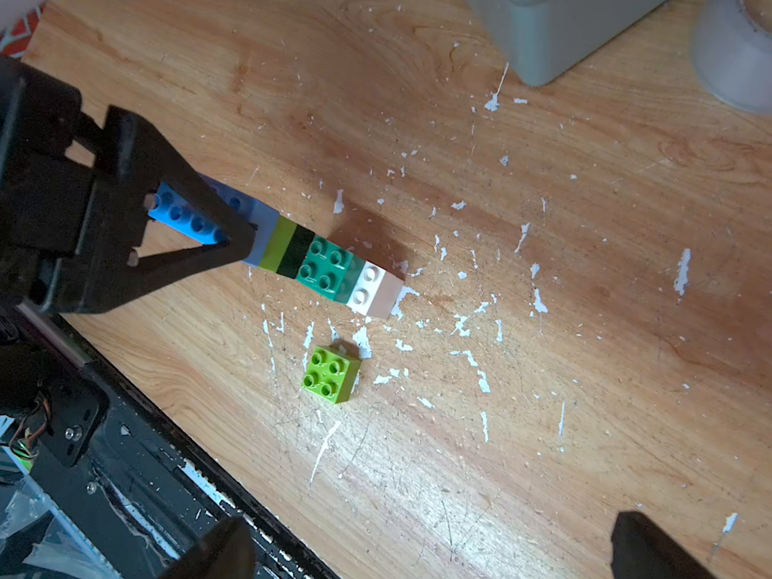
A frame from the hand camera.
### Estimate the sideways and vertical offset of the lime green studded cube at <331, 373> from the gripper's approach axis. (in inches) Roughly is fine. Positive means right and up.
[-3, -3]

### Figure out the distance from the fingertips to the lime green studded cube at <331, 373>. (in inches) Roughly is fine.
8

